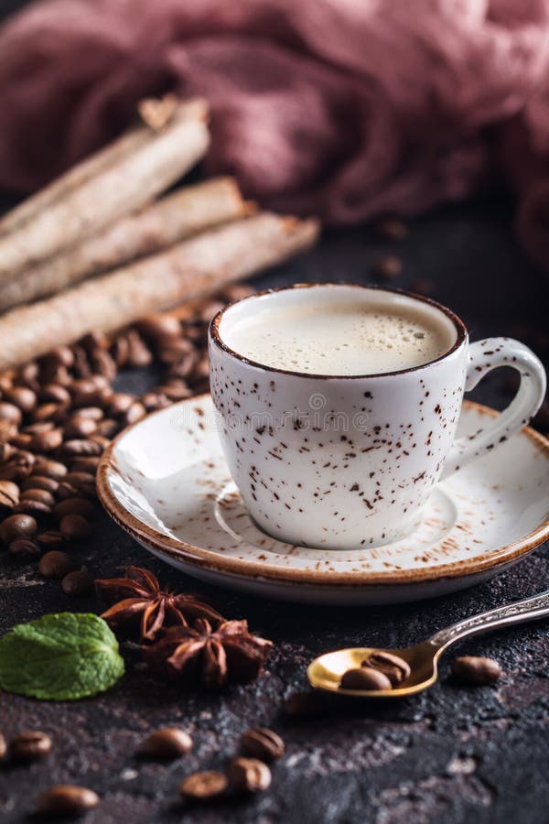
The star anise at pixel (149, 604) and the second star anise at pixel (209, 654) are 2.5 cm apart.
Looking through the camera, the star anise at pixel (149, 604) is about 36.3 cm away.
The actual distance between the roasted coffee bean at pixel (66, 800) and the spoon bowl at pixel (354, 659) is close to 7.2 cm.
